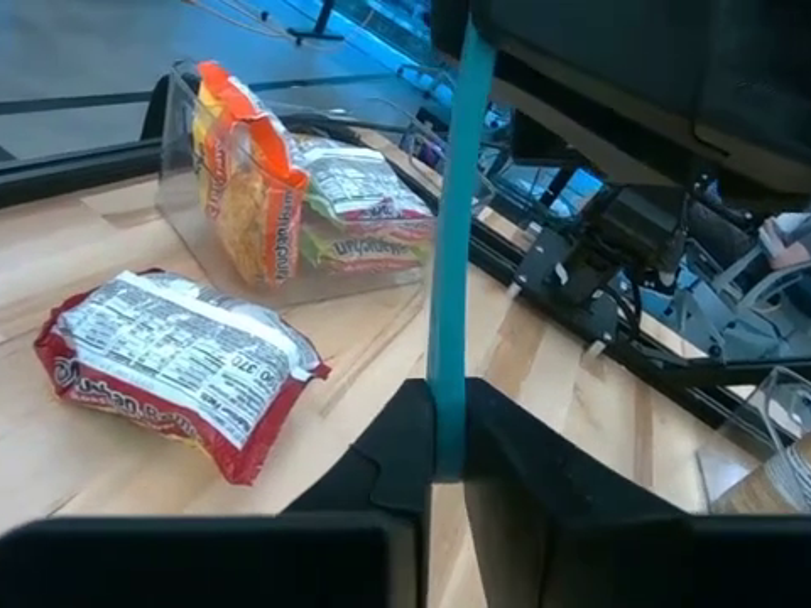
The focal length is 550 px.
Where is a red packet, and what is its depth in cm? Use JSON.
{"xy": [178, 372], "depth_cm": 25.3}
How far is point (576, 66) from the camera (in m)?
0.081
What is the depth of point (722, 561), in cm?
3.5
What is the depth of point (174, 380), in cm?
25.0
